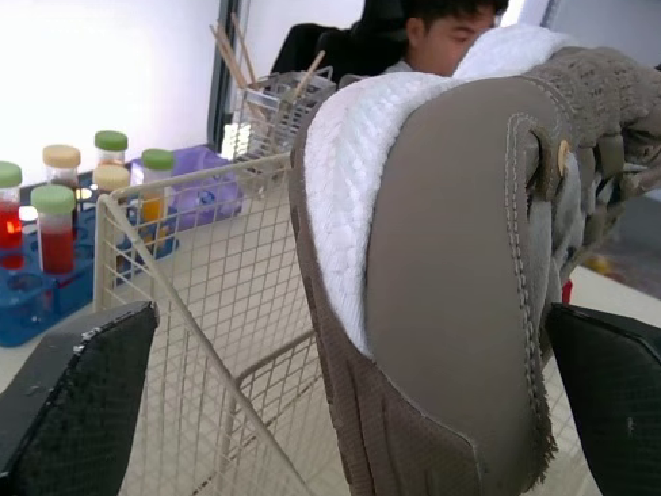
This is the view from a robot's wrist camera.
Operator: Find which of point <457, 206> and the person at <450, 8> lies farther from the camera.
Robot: person at <450, 8>
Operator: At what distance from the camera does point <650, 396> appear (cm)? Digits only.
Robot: 7.2
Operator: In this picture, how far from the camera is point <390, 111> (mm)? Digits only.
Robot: 99
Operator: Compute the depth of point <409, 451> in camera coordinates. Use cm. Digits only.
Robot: 8.1
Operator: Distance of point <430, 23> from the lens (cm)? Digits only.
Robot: 114.0
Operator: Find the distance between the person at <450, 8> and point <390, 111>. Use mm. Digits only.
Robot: 1146
